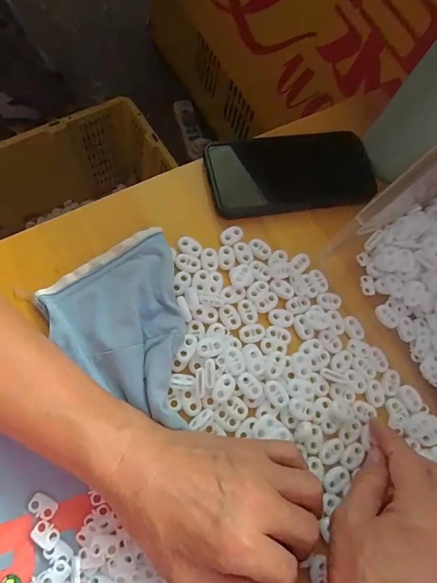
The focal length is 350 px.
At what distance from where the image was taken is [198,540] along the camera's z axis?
0.658 ft

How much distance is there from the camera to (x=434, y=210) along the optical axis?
0.319m

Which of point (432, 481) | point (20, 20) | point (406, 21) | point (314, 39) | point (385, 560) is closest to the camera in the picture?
point (385, 560)

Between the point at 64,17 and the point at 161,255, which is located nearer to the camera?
the point at 161,255

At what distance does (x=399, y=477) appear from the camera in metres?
0.227

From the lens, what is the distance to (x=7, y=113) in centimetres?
92.6

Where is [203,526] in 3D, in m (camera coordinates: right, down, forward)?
(-0.009, 0.134, 0.202)

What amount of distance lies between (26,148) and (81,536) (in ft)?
2.138

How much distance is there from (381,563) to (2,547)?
0.237 meters

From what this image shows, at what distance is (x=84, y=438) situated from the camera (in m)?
0.220

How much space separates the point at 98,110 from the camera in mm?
672

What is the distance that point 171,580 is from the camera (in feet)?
0.678

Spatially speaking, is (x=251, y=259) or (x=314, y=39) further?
(x=314, y=39)

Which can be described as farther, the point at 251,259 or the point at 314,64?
the point at 314,64

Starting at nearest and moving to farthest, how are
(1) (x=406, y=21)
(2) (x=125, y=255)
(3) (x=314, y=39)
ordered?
(2) (x=125, y=255), (1) (x=406, y=21), (3) (x=314, y=39)

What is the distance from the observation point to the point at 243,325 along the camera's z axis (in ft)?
0.986

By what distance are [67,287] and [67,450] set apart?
127 mm

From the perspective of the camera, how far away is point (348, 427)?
289mm

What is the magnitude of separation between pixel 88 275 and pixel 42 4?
1121mm

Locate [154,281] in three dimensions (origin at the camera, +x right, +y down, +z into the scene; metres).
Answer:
(-0.053, -0.008, 0.289)

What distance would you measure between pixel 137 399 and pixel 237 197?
0.653 ft

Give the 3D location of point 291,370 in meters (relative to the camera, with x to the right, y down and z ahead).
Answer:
(0.060, 0.065, 0.292)

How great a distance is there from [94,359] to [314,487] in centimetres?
18.2
